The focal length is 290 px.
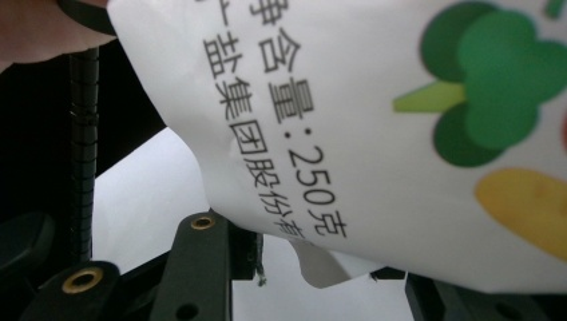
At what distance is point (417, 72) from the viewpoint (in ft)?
0.138

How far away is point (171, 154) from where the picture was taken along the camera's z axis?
0.339 metres

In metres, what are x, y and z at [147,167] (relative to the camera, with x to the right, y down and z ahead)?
(-0.159, 0.009, 0.341)

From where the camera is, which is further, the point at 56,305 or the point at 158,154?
the point at 158,154

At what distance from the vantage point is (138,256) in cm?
24.3

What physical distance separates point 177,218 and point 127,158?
17.6cm

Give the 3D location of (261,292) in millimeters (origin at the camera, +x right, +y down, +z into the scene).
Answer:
(-13, 80, 175)

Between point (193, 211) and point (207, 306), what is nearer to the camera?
point (207, 306)

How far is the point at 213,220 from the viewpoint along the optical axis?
8.2 centimetres

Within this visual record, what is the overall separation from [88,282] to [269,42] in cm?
6.3

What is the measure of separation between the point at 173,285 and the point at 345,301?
118 mm

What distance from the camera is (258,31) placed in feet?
0.165

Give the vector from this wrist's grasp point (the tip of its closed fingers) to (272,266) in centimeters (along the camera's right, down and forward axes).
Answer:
(-1.6, 6.1, 7.2)

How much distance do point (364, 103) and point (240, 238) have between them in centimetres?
5.4

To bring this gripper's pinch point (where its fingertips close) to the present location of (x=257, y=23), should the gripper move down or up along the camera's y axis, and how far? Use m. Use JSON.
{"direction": "up", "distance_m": 0.030}

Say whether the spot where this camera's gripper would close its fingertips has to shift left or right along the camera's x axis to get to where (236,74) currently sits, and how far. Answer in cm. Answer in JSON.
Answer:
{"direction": "left", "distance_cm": 1.8}

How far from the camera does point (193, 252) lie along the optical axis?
7.0cm

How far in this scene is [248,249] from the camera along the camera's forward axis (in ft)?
0.271

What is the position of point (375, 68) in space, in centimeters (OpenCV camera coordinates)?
(1.4, -1.4, 4.4)

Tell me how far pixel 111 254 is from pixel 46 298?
23.4cm

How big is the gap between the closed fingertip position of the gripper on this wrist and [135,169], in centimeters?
30.4

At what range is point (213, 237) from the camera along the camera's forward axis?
0.246ft

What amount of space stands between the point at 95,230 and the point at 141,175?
72 millimetres

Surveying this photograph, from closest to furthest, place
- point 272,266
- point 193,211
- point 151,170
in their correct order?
point 272,266
point 193,211
point 151,170

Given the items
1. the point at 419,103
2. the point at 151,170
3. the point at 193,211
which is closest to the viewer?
the point at 419,103

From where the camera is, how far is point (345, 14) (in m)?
0.044

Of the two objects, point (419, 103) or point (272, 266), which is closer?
point (419, 103)
